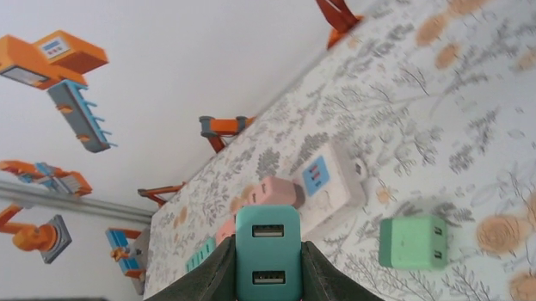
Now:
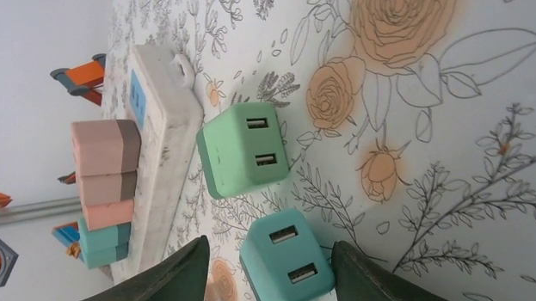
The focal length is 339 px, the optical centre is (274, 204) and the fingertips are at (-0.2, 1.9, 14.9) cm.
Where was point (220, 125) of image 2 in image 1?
[413, 224]
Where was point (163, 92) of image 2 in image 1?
[348, 181]
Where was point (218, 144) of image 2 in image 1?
[406, 234]
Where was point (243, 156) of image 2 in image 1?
[429, 249]
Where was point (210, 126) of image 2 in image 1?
[401, 221]
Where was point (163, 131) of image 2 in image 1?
[339, 205]
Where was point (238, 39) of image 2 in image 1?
[425, 173]
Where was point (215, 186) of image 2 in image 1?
[390, 258]
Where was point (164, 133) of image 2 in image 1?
[339, 207]
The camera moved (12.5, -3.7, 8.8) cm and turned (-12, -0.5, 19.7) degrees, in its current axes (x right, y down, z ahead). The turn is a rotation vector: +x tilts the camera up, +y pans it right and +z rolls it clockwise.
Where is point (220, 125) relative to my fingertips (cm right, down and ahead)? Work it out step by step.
In image 1: (413, 224)
Lens distortion: small
Without the rotation = (413, 224) rotated by (12, 0.5, -19.7) degrees = (406, 104)
Shift in x = 406 - 220 = 186 px
Pixels from centre = 406 - 274 = 132 px
Depth = (focal length * move right - pixels from centre * move ahead) / shift = (339 * 12.5 - 132 * 8.8) / 186 = (4237.5 - 1161.6) / 186 = 3075.9 / 186 = 16.5 cm
Right of the camera = (x - centre x) * depth / focal length = (220 - 274) * 16.5 / 339 = -2.6 cm
Down from the camera = (y - centre y) * depth / focal length = (125 - 204) * 16.5 / 339 = -3.8 cm
From the fingertips = (right, down, depth) - fingertips = (-2.6, -3.8, 16.5) - (-0.2, 1.9, 14.9) = (-2.4, -5.7, 1.6) cm
If I closed now, would that point be between the fingertips? no
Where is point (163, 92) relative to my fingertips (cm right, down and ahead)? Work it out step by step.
In image 1: (348, 181)
Lens distortion: small
Without the rotation = (348, 181) rotated by (12, 0.5, -19.7) degrees = (329, 83)
Shift in x = 329 - 163 = 166 px
Pixels from centre = 329 - 274 = 55 px
Depth = (focal length * move right - pixels from centre * move ahead) / shift = (339 * 12.5 - 55 * 8.8) / 166 = (4237.5 - 484) / 166 = 3753.5 / 166 = 22.6 cm
Right of the camera = (x - centre x) * depth / focal length = (163 - 274) * 22.6 / 339 = -7.4 cm
Down from the camera = (y - centre y) * depth / focal length = (92 - 204) * 22.6 / 339 = -7.5 cm
From the fingertips = (right, down, depth) - fingertips = (-7.4, -7.5, 22.6) - (-0.2, 1.9, 14.9) = (-7.2, -9.4, 7.7) cm
If I closed now, would that point be between the fingertips? no
